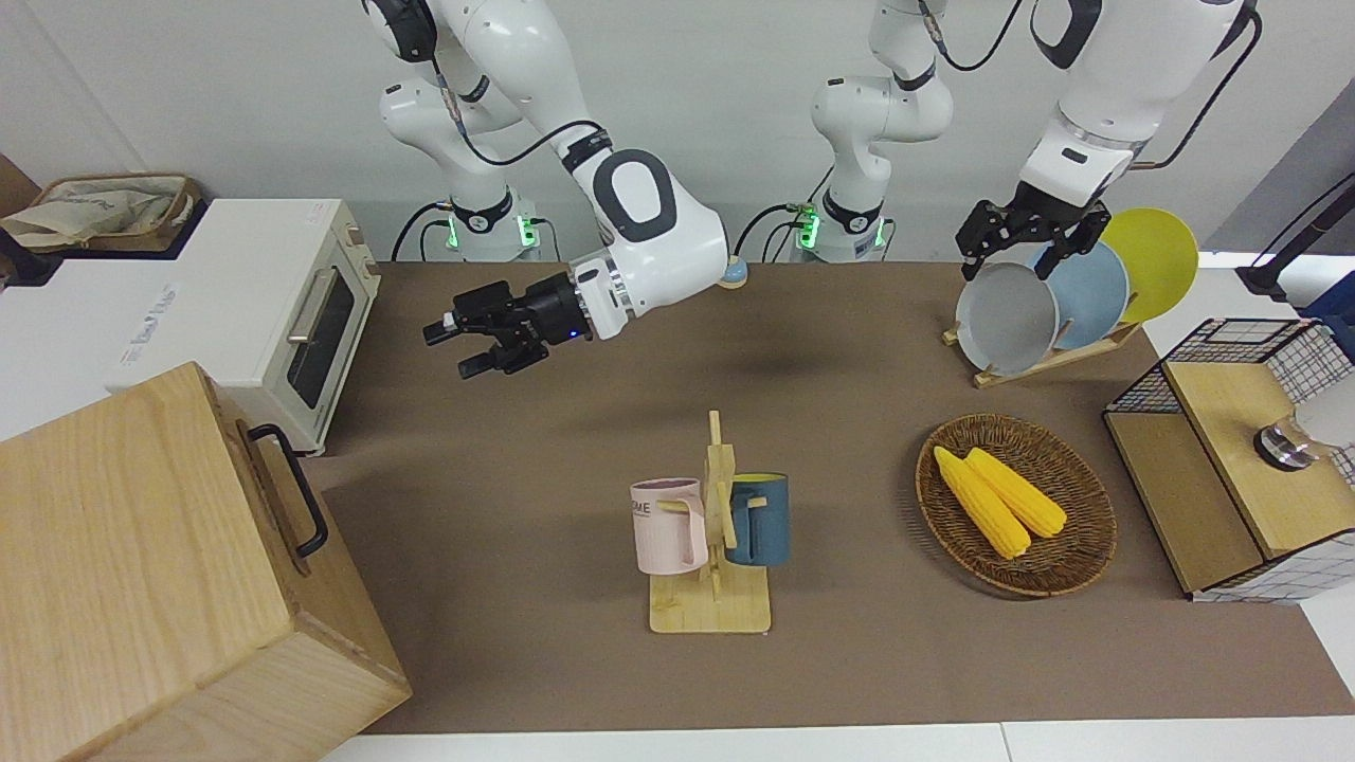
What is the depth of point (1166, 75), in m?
0.53
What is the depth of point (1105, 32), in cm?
55.1
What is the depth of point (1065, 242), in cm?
72.7
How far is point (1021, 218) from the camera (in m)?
0.70
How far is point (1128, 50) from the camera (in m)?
0.53
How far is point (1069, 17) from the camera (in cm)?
58.2
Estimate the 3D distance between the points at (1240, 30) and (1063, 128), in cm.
16.9
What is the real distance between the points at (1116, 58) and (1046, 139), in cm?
8.2
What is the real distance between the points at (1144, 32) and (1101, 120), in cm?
7.5
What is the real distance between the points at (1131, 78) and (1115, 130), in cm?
4.7
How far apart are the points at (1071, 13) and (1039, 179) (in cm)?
14.4
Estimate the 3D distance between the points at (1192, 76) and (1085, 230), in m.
0.21
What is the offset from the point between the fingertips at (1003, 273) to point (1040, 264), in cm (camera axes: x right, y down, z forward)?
4.3, -1.1, -0.4
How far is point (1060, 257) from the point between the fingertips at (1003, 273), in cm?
6.1
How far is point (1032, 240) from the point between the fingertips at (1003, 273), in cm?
6.6
